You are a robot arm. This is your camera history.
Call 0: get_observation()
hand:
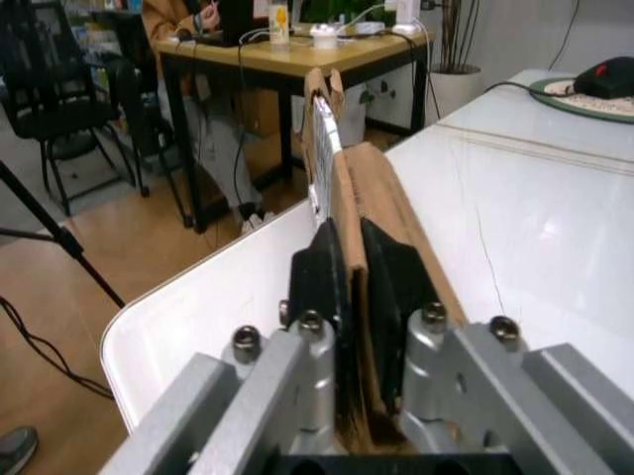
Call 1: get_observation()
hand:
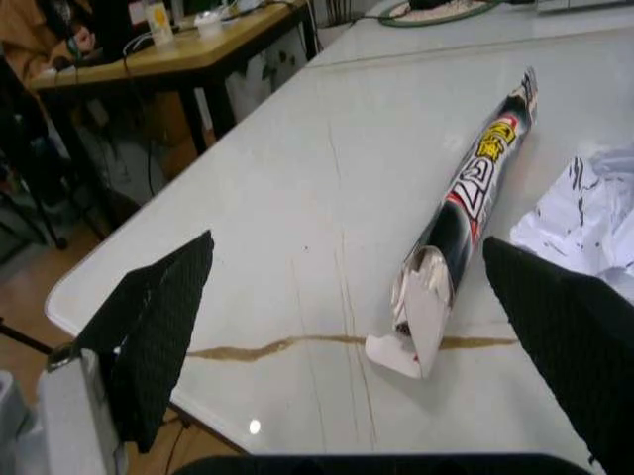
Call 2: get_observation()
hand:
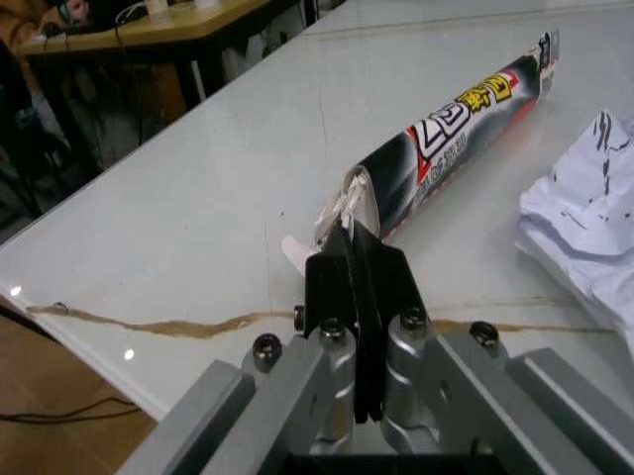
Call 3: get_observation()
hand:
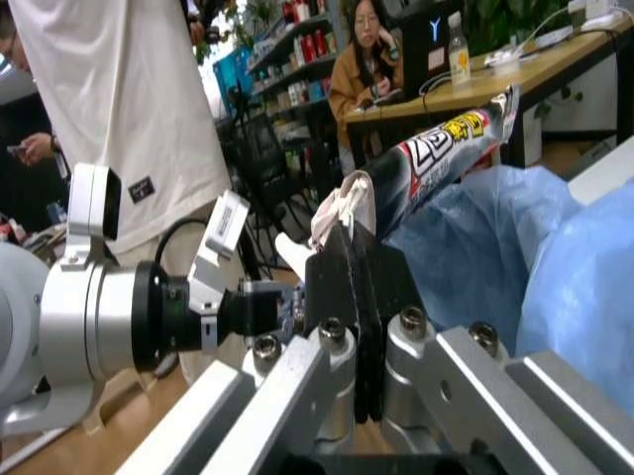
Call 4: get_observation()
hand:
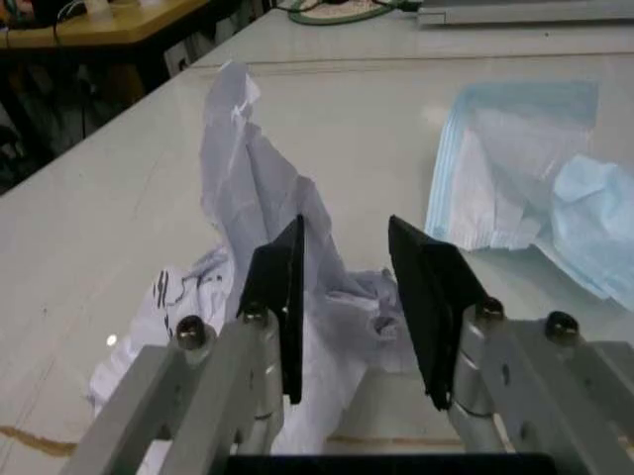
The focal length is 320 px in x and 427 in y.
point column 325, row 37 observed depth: 18 inches
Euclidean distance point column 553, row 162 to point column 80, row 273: 11 inches
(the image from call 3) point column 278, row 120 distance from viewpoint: 138 inches
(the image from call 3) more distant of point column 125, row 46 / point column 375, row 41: Point column 375, row 41
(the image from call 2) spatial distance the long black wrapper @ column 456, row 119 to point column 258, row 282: 4 inches
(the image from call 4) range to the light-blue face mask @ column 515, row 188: 6 inches
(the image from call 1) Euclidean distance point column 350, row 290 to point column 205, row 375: 3 inches
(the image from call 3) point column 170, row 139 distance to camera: 26 inches
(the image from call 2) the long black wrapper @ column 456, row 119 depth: 6 inches
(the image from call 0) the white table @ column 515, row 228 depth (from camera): 9 inches
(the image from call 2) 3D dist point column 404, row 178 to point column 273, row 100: 7 inches
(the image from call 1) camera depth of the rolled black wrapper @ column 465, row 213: 6 inches
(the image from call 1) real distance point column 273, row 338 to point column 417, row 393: 3 inches
